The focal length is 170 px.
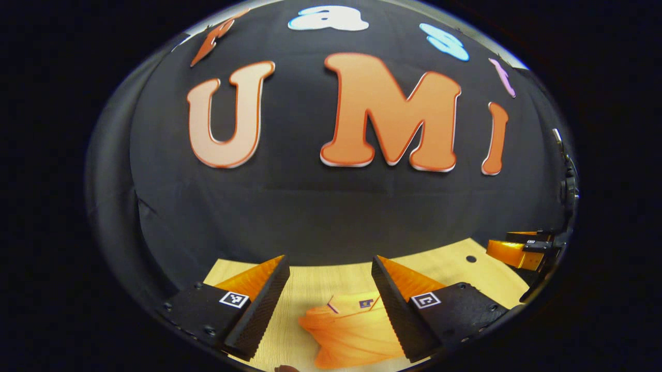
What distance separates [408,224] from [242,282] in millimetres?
485

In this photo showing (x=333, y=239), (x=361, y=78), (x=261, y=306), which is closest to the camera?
(x=261, y=306)

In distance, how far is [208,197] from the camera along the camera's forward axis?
15.77 inches

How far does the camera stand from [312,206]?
411mm

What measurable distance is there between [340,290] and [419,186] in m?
0.42

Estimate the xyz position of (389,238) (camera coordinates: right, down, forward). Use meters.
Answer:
(0.179, 0.176, 0.483)

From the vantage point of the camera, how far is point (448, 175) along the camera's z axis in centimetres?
40.7

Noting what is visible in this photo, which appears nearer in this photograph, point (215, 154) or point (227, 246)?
point (215, 154)

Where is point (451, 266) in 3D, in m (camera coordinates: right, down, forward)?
(0.468, 0.341, 0.462)

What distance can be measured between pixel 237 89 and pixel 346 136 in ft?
1.03

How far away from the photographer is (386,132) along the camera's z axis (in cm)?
34.0

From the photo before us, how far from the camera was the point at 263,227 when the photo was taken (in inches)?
17.29

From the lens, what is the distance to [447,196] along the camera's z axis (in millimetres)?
435

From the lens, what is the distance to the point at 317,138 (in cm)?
35.5

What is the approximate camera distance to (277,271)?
11.3 cm

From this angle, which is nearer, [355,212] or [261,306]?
[261,306]

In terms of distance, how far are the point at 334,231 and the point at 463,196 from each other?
45.4cm

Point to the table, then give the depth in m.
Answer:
[311,281], 0.464 m
